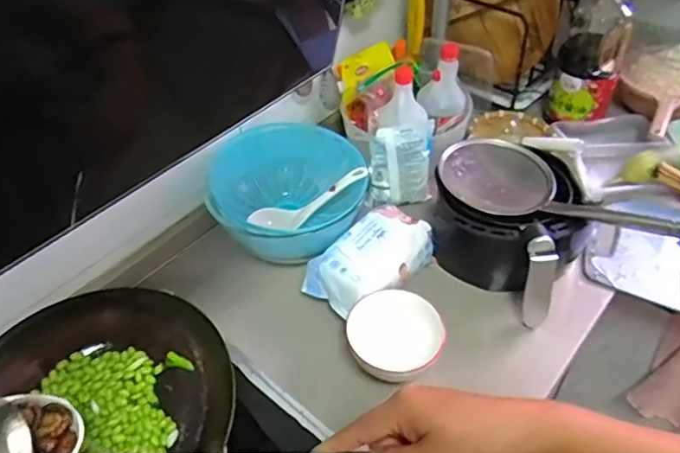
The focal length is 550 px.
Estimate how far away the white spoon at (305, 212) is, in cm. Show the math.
Edges: (247, 222), (370, 171)
Physical span across the line of sight ≈ 21.3 cm
Span in the image = √((370 - 247)² + (222 - 171)²) = 133 px
Distance from the camera = focal length × physical span / span in the image = 550 × 21.3 / 133 = 88.1 cm
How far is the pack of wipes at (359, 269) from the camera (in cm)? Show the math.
Edges: (322, 299), (422, 220)
Physical span across the line of sight ≈ 19.0 cm
Span in the image = √((422 - 322)² + (299 - 220)²) = 127 px
Distance from the camera = focal length × physical span / span in the image = 550 × 19.0 / 127 = 82.3 cm
